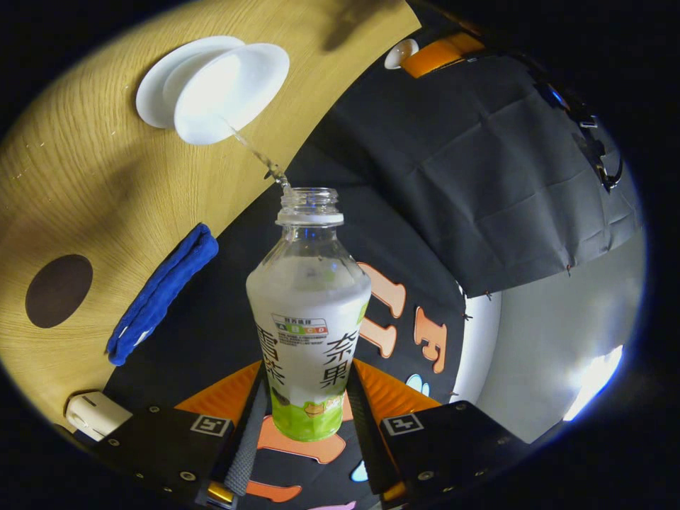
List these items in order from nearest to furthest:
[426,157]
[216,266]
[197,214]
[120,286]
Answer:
[120,286] → [197,214] → [216,266] → [426,157]

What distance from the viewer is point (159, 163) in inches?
5.50

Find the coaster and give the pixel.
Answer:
[58, 290]

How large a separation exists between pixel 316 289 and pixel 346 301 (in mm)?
13

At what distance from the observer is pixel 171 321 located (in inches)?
17.24

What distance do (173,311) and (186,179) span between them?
17.02 inches

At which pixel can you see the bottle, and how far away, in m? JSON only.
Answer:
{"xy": [309, 312], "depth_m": 0.081}

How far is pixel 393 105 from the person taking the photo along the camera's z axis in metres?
0.69

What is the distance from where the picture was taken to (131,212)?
0.485ft

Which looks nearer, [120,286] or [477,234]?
[120,286]

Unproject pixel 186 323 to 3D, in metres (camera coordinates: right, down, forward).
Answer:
(-0.384, 0.199, 0.457)

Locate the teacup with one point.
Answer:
(232,88)

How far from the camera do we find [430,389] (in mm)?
919

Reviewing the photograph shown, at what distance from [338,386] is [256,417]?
50 millimetres

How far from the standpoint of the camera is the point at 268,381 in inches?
4.45

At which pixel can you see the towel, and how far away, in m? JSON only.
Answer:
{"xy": [162, 294], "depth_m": 0.338}

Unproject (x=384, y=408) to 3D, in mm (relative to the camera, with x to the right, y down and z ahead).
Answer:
(23, 77, 78)

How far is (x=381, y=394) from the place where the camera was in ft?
0.30

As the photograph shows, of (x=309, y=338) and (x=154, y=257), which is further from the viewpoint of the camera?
(x=154, y=257)

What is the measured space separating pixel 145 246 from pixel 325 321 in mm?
294

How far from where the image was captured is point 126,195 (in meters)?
0.12
